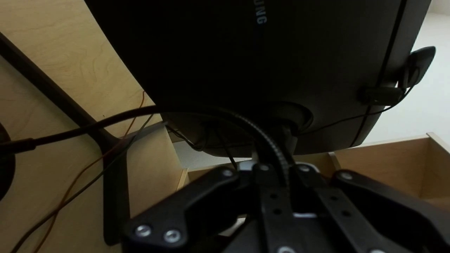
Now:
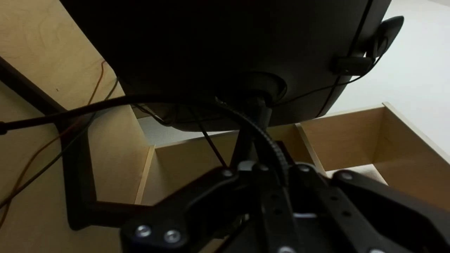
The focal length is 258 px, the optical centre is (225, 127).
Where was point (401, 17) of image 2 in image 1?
[433, 47]
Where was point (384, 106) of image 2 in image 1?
[429, 136]
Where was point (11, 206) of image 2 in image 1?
[57, 218]
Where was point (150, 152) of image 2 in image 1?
[183, 174]
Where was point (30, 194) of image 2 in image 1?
[73, 208]
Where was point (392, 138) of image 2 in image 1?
[440, 172]
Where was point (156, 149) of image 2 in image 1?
[188, 172]
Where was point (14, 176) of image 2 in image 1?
[62, 191]
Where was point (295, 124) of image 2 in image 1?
[328, 153]
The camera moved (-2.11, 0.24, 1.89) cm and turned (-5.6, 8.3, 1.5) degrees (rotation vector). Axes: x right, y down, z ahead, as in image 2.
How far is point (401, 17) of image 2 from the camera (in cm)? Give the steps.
In image 1: (433, 47)
Lens distortion: small
Without the rotation = (433, 47) rotated by (5.6, -8.3, -1.5) degrees = (381, 23)
Disparity in x = 381 - 401 = -20 px
Pixels from centre = 381 - 225 = 156 px
Depth = (focal length * move right - pixels from centre * move ahead) / disparity = (258 * (-2.11) - 156 * 1.89) / (-20) = (-544.38 - 294.84) / (-20) = -839.22 / (-20) = 42.0 cm
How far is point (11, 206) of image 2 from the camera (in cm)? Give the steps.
In image 1: (57, 218)
Lens distortion: small
Without the rotation = (57, 218) rotated by (5.6, -8.3, -1.5) degrees = (7, 204)
Disparity in x = 7 - 11 = -4 px, too small to triangulate
Estimated depth: about 34.5 cm
